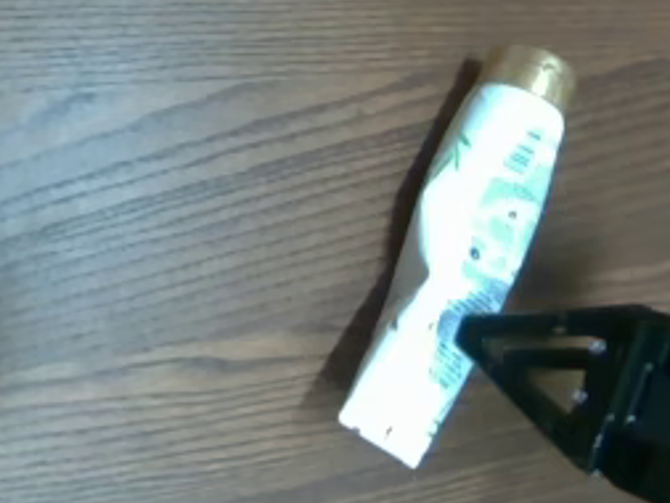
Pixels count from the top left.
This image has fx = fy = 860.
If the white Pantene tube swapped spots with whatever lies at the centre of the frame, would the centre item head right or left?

right

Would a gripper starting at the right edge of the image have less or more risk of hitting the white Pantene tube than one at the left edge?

more

